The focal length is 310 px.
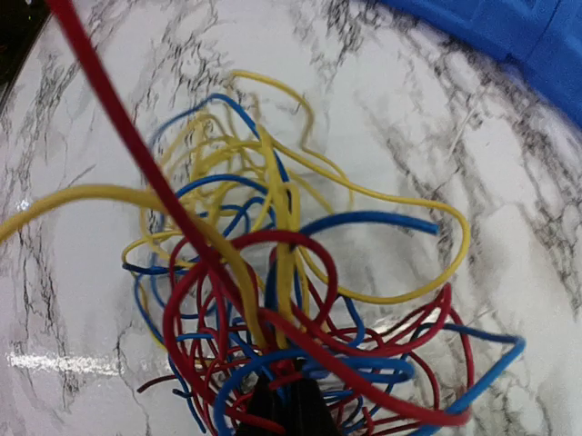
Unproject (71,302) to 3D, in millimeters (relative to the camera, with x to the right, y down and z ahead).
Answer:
(-110, 45, 133)

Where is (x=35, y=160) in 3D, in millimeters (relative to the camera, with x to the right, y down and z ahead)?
(-173, -39, 170)

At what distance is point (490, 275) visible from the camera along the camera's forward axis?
0.123 metres

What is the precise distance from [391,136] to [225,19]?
0.152 meters

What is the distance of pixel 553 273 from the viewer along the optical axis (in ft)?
0.389

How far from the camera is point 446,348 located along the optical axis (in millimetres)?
114

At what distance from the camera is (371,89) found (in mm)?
164

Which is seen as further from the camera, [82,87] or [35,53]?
[35,53]

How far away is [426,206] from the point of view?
0.450 feet

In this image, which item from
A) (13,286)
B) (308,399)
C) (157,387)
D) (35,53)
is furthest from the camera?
(35,53)

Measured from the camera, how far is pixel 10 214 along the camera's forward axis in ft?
0.513

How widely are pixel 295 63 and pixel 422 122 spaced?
0.083m

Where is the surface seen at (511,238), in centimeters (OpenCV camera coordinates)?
(11.4, 1.1, 12.8)

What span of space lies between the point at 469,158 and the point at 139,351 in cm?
18.9

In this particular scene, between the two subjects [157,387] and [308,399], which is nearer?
[308,399]

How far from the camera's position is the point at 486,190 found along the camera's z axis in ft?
0.451

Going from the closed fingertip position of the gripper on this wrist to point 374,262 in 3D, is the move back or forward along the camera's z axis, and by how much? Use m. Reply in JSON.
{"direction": "forward", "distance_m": 0.037}

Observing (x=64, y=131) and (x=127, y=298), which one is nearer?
(x=127, y=298)

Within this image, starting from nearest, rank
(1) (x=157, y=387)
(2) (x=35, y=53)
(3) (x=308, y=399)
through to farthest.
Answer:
1. (3) (x=308, y=399)
2. (1) (x=157, y=387)
3. (2) (x=35, y=53)

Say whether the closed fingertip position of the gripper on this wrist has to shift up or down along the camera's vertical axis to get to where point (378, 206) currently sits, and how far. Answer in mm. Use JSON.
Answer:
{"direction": "up", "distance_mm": 56}

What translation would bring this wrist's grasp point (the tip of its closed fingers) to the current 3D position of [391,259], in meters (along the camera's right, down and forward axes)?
(0.046, -0.033, 0.037)

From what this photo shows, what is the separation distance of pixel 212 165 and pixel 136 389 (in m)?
0.114

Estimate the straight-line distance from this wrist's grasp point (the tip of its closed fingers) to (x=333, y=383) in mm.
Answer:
24

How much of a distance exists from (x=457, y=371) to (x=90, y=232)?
0.191 m

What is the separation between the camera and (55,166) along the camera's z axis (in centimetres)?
16.5

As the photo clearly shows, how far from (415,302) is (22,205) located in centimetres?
23.6

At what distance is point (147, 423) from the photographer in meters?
0.111
